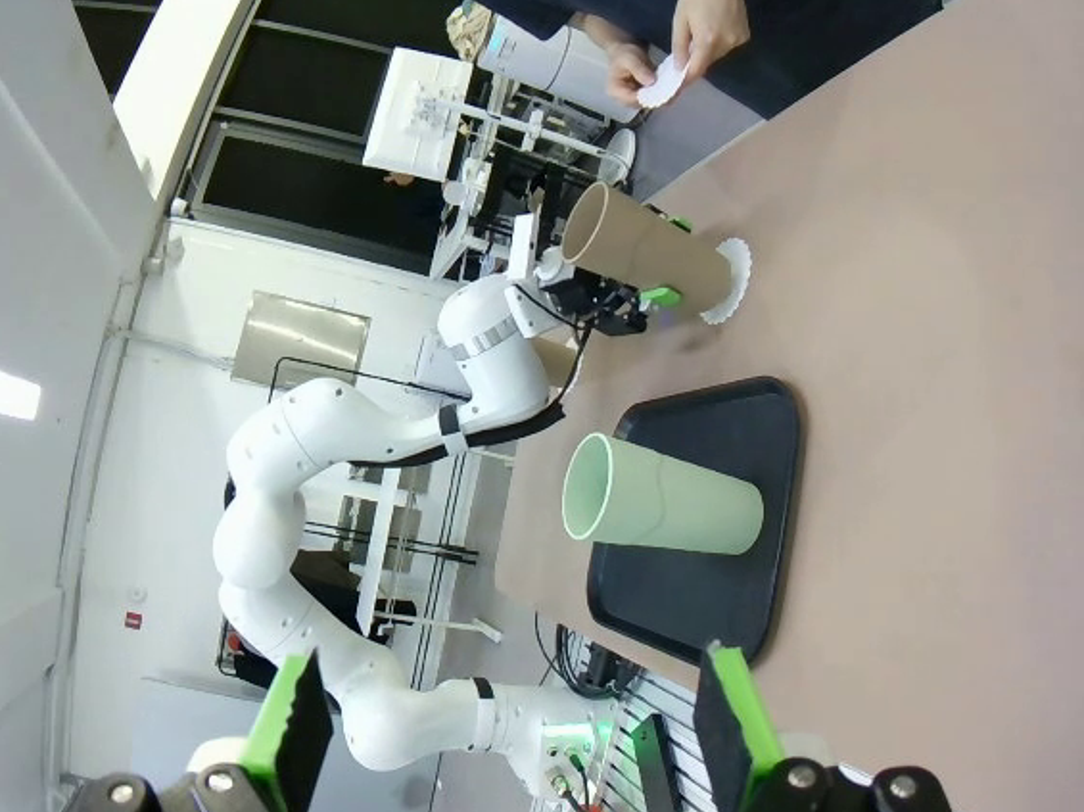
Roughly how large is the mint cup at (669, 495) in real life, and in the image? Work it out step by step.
True span ≈ 17.4 cm
Edges: (565, 484), (762, 506)
Apparent span = sqrt((762 - 565)^2 + (506 - 484)^2) = 198 px
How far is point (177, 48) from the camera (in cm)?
380.5
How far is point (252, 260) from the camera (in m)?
4.33
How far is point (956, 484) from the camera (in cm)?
37.2
